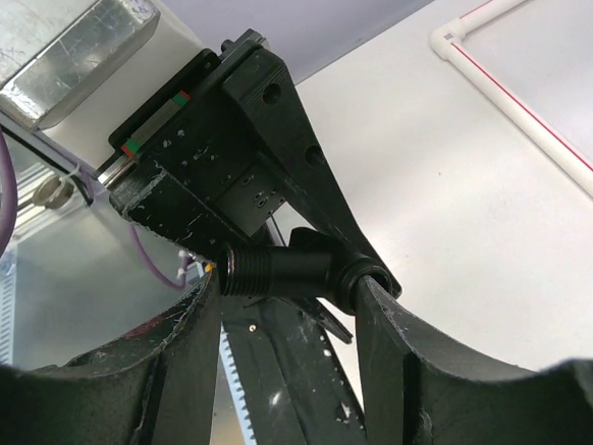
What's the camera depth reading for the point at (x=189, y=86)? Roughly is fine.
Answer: Maybe 14 cm.
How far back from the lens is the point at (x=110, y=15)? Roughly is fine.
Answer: Around 9 cm.
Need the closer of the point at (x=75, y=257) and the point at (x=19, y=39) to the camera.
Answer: The point at (x=19, y=39) sits closer.
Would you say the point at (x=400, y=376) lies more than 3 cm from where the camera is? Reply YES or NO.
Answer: YES
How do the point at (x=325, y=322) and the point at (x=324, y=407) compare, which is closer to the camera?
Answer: Should be the point at (x=325, y=322).
